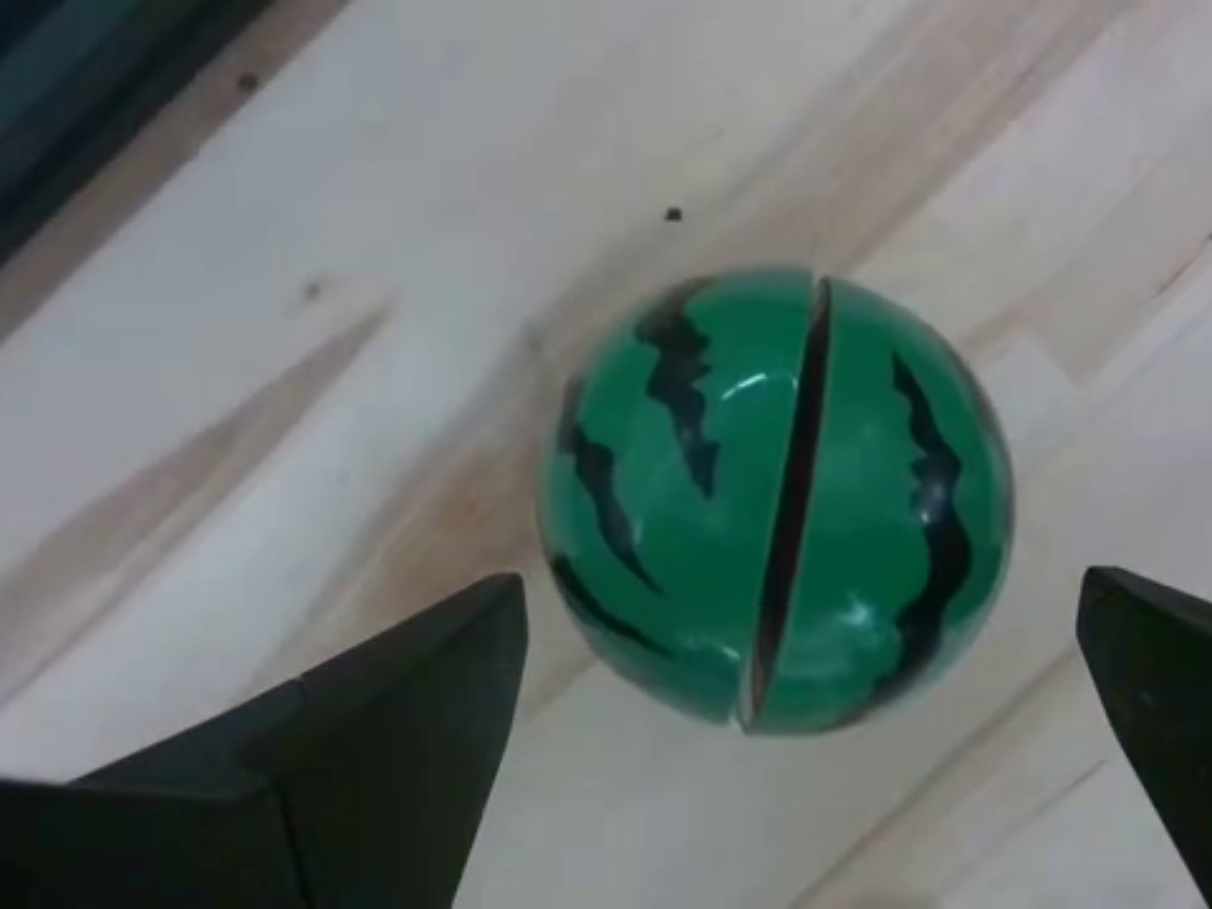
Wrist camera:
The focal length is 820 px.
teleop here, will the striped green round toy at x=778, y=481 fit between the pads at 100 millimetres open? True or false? true
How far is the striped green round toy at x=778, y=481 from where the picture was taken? It's roughly 3.4 inches from the lens.
